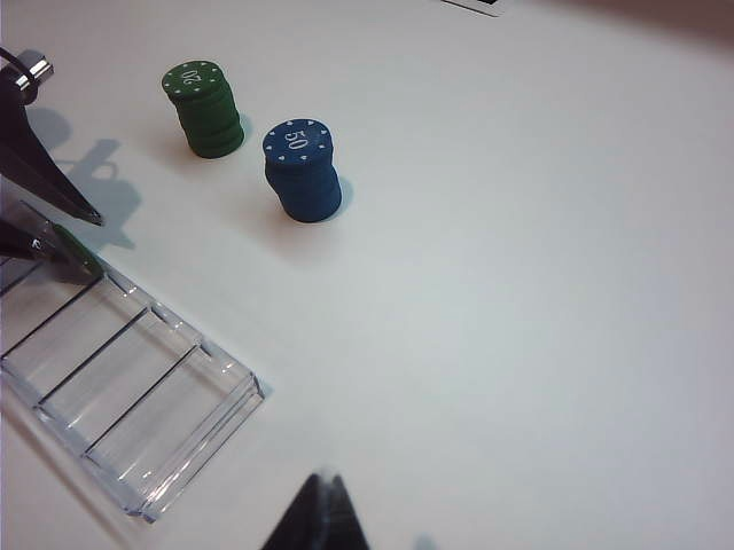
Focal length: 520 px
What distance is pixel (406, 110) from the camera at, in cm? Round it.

Looks like 38 cm.

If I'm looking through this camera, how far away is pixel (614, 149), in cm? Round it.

Around 34 cm.

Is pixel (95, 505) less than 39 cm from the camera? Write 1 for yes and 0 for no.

1

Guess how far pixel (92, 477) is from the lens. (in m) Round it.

It's 0.24 m away.

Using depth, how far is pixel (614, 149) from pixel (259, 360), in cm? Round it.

Around 26 cm, point to point.

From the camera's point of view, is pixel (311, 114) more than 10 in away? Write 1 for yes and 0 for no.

1

